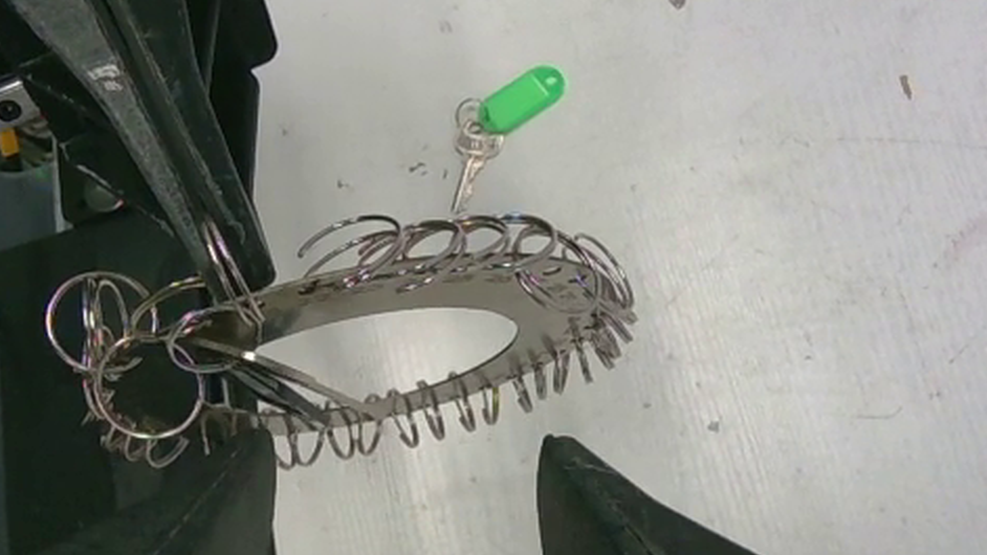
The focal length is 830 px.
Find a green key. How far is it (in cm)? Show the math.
Pixel: (539, 86)
Endpoints: (482, 125), (560, 76)
Size in the image = √((560 − 482)² + (125 − 76)²) = 92 px
Physical size ≈ 4.8 cm
Depth = focal length × physical size / size in the image = 830 × 4.8 / 92 = 43.3 cm
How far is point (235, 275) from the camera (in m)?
0.16
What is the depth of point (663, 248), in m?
0.40
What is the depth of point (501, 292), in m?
0.18
